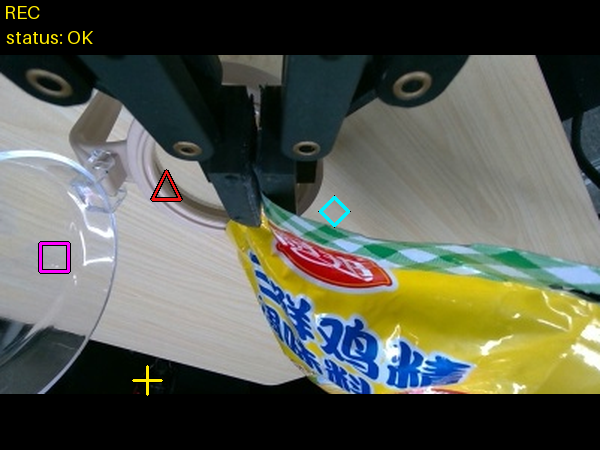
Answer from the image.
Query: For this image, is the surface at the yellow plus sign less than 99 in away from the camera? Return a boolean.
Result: true
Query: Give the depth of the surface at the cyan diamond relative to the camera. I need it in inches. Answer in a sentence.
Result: The estimated depth of the surface at the cyan diamond from the camera is 11.4 in.
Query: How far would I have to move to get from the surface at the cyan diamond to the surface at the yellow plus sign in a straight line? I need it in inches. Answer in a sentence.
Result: distance from the surface at the cyan diamond to the surface at the yellow plus sign is roughly 75.7 in
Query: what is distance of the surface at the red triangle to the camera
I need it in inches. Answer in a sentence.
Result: In camera coordinates, the surface at the red triangle has a depth of 5.6 in.
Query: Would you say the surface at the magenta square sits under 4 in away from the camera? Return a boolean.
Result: false
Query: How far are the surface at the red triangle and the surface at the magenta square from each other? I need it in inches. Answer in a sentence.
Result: The Euclidean distance from the surface at the red triangle to the surface at the magenta square measures 2.0 in.
